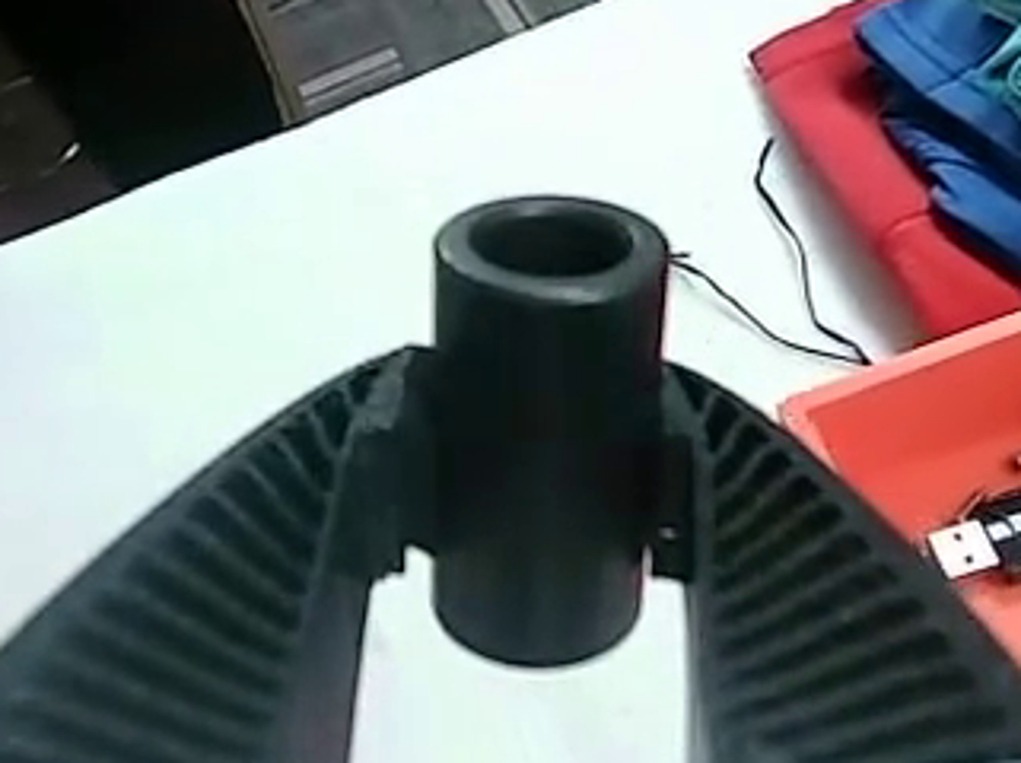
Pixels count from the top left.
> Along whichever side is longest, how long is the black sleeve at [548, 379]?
44 millimeters
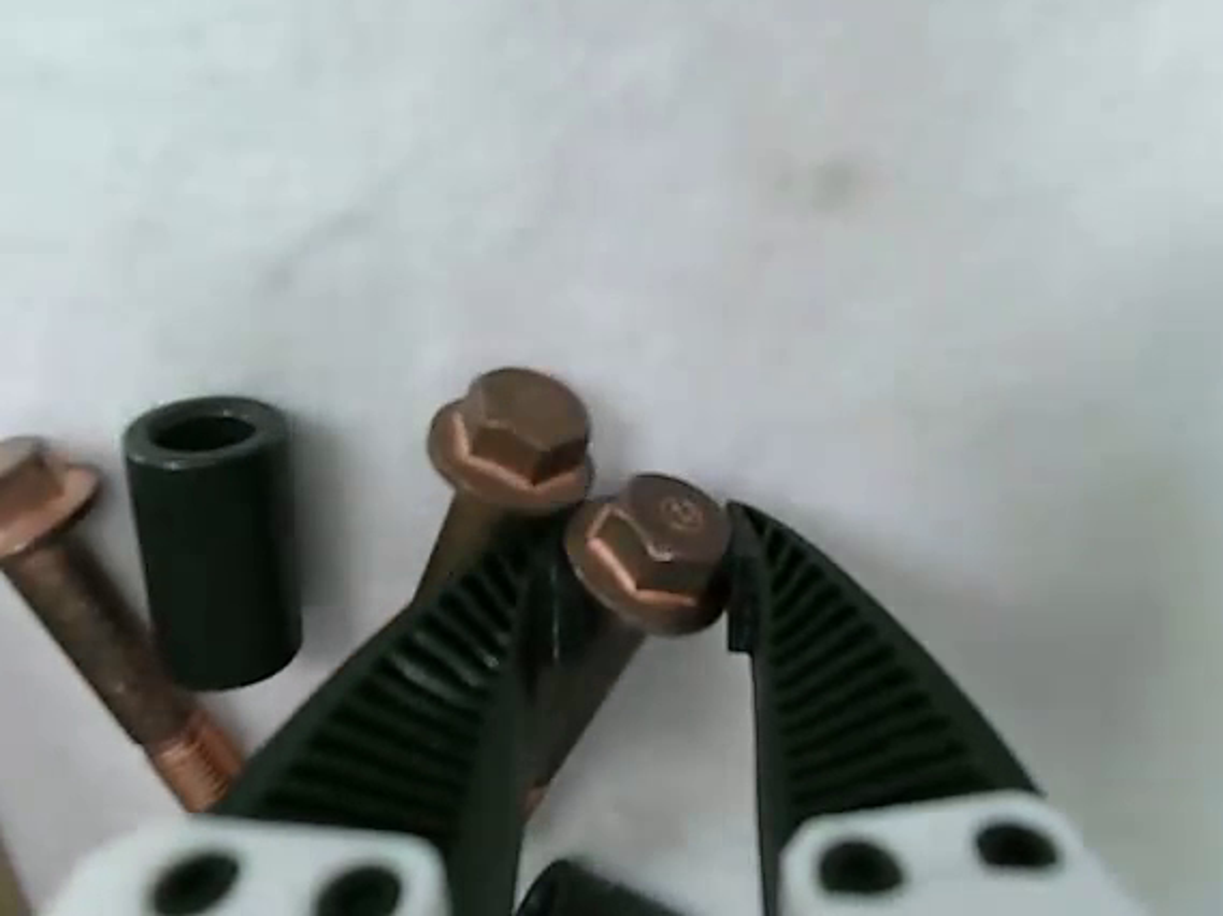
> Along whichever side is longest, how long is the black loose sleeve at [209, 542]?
41 millimeters
